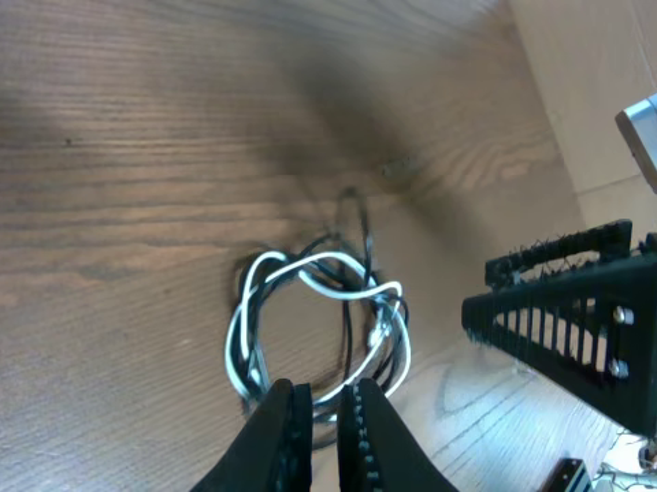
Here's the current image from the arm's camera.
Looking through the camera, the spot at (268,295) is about 35.1 cm away.
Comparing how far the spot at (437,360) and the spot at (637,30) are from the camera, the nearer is the spot at (437,360).
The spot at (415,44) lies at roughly 58.8 cm from the camera.
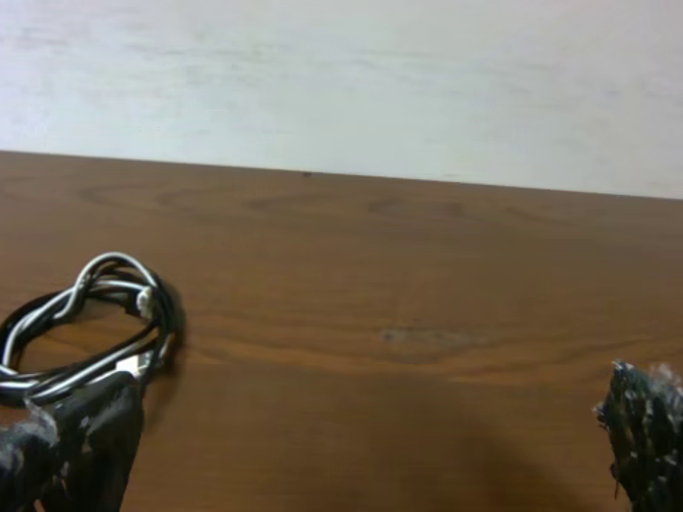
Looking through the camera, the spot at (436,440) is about 27.9 cm away.
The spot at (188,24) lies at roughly 53.5 cm from the camera.
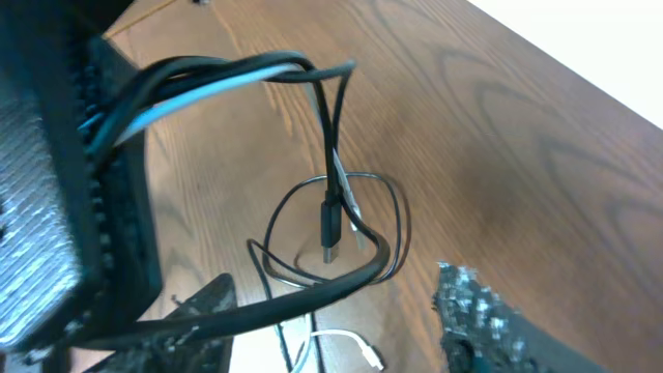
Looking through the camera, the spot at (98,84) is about 8.3 cm away.
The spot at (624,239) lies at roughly 32.5 cm from the camera.
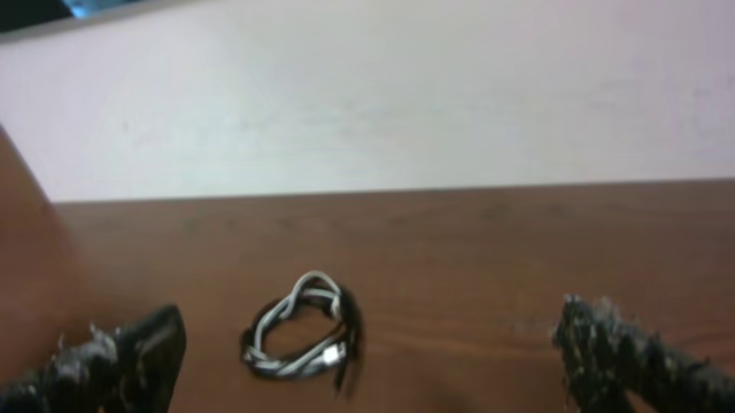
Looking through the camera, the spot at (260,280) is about 50.1 cm away.
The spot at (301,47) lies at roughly 59.5 cm from the camera.
